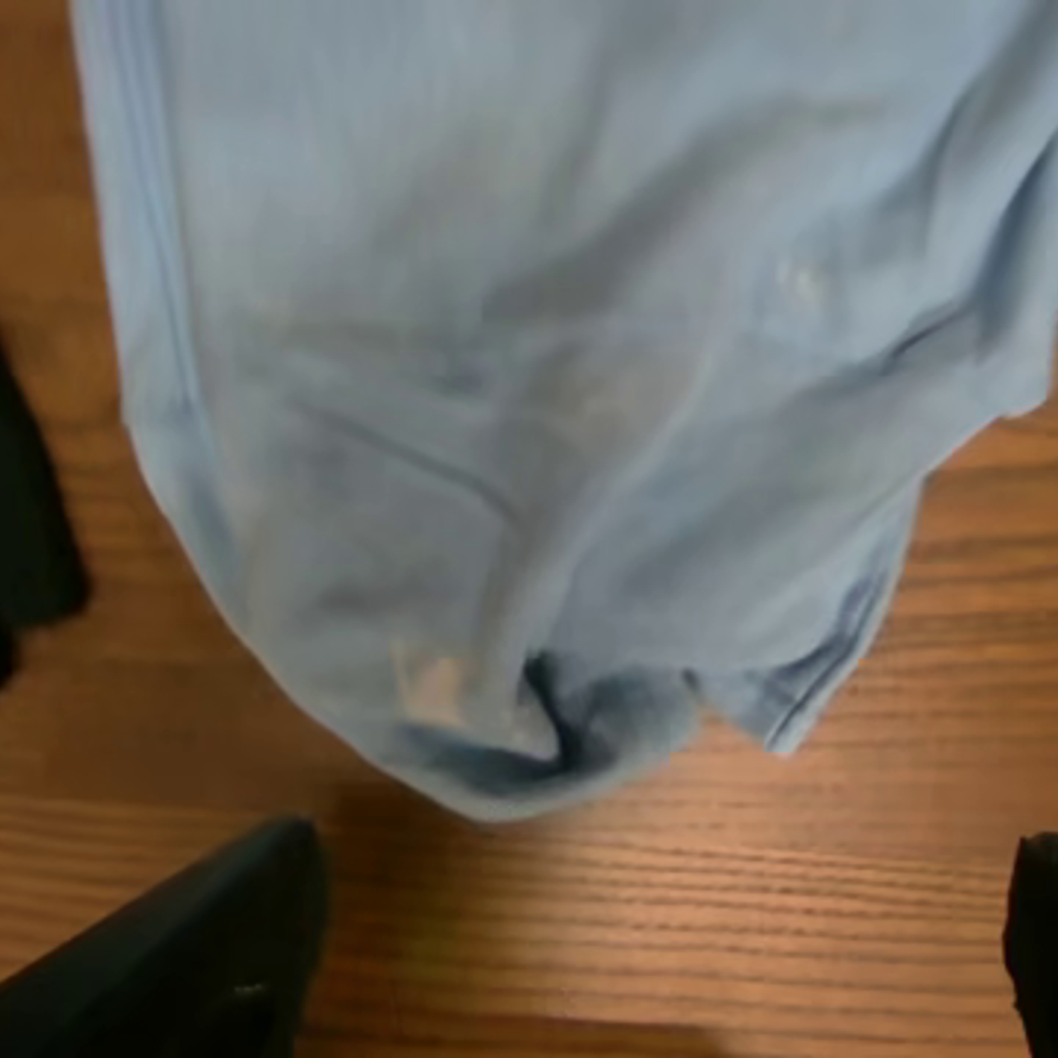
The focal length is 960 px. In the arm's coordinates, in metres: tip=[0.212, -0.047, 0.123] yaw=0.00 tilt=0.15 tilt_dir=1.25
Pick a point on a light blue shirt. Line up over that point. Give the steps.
Light blue shirt: pixel (595, 274)
Going straight down, the gripper lands at: (643, 500)
Offset right in the image: about -0.010 m
Offset up in the image: about 0.051 m
Image right, in the arm's axes = (cos(yaw), sin(yaw)) = (cos(0.00), sin(0.00)) = (1.000, 0.000)
Image up, in the arm's axes = (-sin(yaw), cos(yaw)) = (0.000, 1.000)
Move = offset right * image right + offset up * image up = -0.010 * (1.000, 0.000) + 0.051 * (0.000, 1.000) = (-0.010, 0.051) m
New position = tip + move = (0.212, -0.047) + (-0.010, 0.051) = (0.202, 0.004) m
Distance to move = sqrt((-0.010)^2 + 0.051^2) = 0.052 m
Lined up before moving (within 0.02 m)? 0.052 >= 0.02, so no
